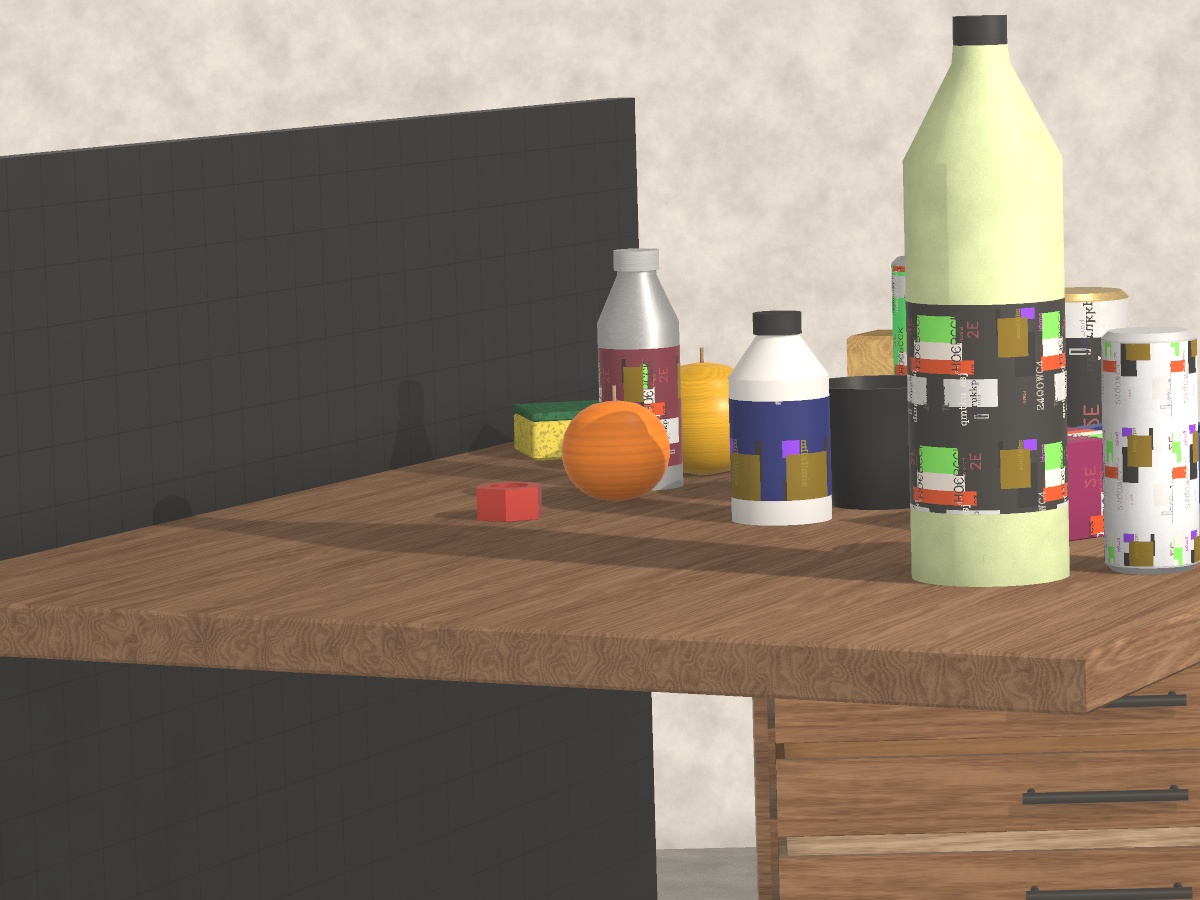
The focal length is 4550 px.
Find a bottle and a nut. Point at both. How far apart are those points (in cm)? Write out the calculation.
Bottle: at (643, 349), depth ≈ 296.7 cm
Nut: at (509, 501), depth ≈ 283.5 cm
Offset across the image ≈ 12.9 cm
Depth offset = 296.7 - 283.5 = 13.2 cm
Straight-line distance = sqrt(offset across the image^2 + depth offset^2) = sqrt(12.9^2 + 13.2^2) = 18.5 cm
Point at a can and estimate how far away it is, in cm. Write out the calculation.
Pixel: (1150, 450)
Opposite edges: (1148, 327), (1152, 573)
Apparent size = sqrt((1152 - 1148)^2 + (573 - 327)^2) = 246 px
Real size ≈ 13.6 cm
Depth = focal length * real size / apparent size = 4550 * 13.6 / 246 = 251.5 cm
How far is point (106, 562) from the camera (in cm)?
270.2
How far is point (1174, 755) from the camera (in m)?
4.267
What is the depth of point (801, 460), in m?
2.779
